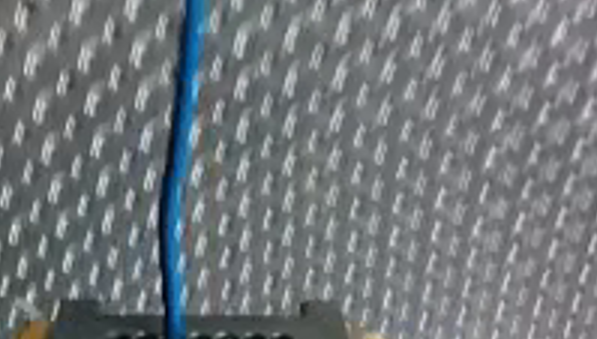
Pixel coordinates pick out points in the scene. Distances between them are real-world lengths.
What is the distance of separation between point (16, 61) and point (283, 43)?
0.102 metres

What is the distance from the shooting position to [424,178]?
1.348ft

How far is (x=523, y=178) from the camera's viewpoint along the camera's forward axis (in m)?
0.425

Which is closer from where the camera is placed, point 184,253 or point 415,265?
point 184,253

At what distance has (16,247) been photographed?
1.242 feet

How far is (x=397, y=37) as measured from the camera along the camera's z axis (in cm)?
36.6

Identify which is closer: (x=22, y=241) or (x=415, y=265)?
(x=22, y=241)

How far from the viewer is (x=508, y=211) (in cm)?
43.5

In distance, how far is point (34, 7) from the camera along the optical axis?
1.051 ft

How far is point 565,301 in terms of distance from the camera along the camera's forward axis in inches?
18.95

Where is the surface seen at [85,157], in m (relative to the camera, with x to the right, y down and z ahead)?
(-0.086, -0.005, 0.361)

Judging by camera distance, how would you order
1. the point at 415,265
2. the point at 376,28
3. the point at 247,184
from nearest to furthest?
the point at 376,28 < the point at 247,184 < the point at 415,265

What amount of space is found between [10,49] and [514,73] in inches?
8.03

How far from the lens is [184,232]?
396 millimetres

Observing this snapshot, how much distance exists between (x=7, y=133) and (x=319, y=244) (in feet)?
0.497

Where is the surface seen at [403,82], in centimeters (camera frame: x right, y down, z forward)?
(4.2, -3.5, 37.9)

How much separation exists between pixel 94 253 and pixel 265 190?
0.264 feet
